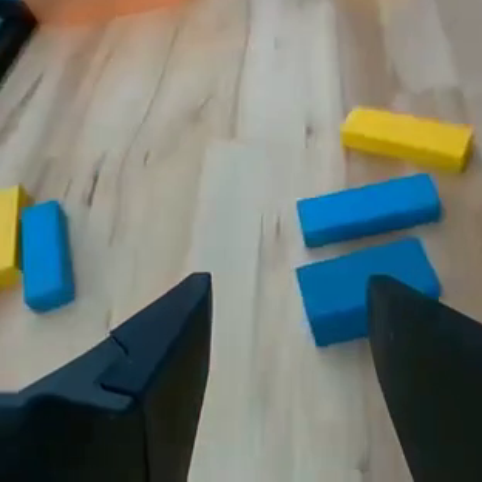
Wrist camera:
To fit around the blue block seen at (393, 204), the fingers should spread 2.7 centimeters.
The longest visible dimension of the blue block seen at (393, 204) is 7.5 centimeters.
